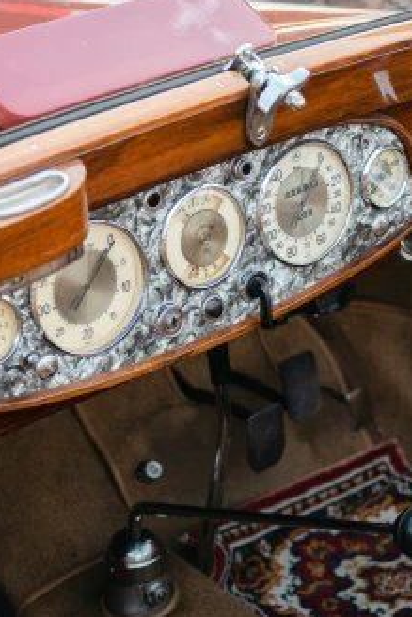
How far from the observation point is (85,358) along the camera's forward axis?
1.54 metres

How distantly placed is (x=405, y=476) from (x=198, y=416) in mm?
424

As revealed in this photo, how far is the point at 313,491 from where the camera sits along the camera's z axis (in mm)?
2452

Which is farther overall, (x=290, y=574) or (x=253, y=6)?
(x=290, y=574)

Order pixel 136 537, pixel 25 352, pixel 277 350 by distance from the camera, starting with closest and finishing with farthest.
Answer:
pixel 25 352
pixel 136 537
pixel 277 350

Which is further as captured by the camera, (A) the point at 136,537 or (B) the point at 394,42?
(A) the point at 136,537

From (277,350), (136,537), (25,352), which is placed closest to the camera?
(25,352)

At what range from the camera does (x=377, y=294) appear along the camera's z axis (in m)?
2.51

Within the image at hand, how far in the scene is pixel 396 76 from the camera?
1.67 meters

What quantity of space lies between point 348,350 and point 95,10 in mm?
1155

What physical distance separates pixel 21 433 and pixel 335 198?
86 cm

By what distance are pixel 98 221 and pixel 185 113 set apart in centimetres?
16

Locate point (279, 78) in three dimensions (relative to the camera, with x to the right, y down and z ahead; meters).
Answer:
(0.08, -0.26, 1.48)

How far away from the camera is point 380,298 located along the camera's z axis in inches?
98.9

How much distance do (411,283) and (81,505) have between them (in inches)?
29.5

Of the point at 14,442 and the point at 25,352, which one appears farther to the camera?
the point at 14,442

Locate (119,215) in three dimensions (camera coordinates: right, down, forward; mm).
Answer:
(-99, -106, 1504)

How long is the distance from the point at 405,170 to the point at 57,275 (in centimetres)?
57

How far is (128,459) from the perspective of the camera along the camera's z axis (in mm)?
2348

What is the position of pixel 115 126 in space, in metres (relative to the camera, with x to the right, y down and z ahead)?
(-0.10, -0.19, 1.42)

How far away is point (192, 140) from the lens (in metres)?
1.49

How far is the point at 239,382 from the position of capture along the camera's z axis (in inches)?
88.6

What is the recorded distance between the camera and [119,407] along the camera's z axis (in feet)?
7.80
